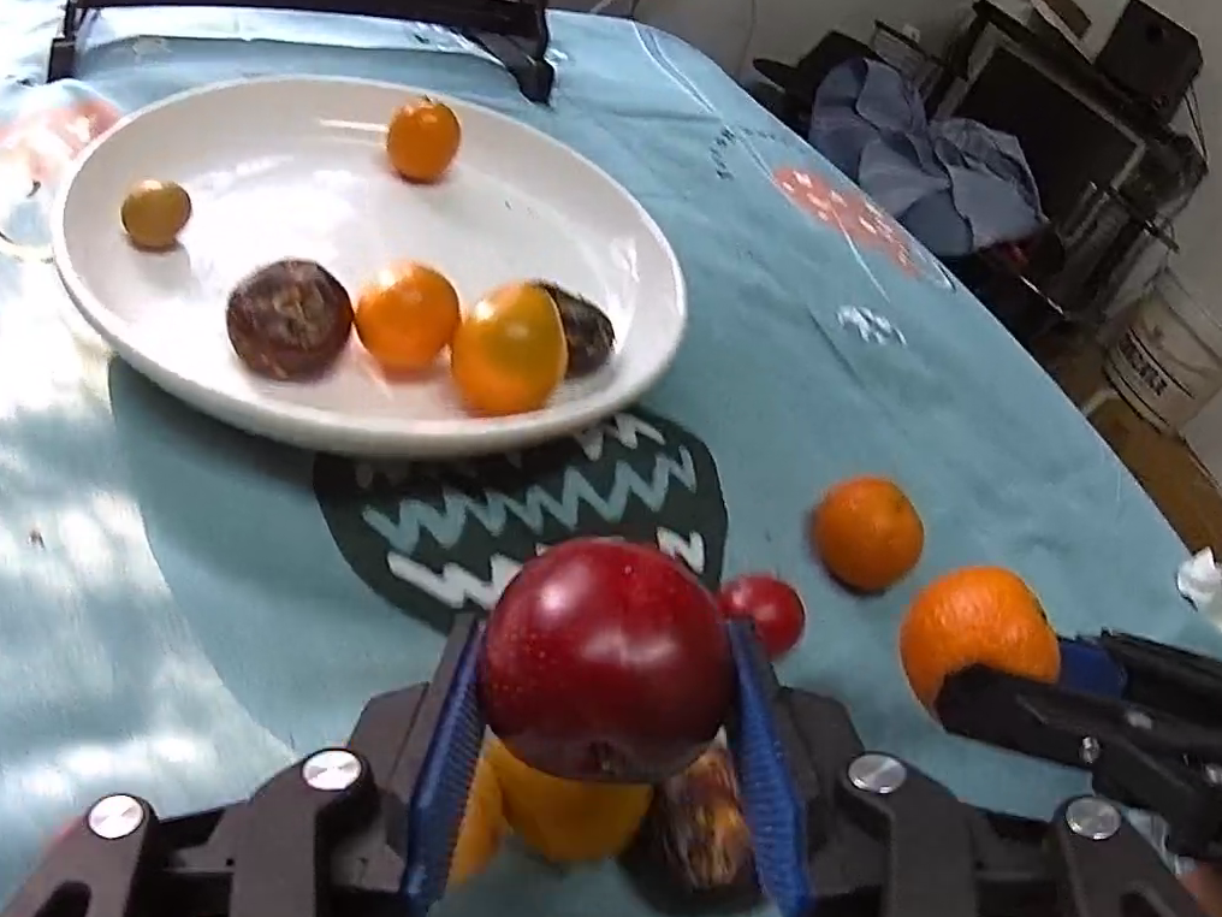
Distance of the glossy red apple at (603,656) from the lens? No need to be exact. Estimated at 10 cm.
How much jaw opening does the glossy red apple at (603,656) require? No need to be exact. Just about 4 cm.
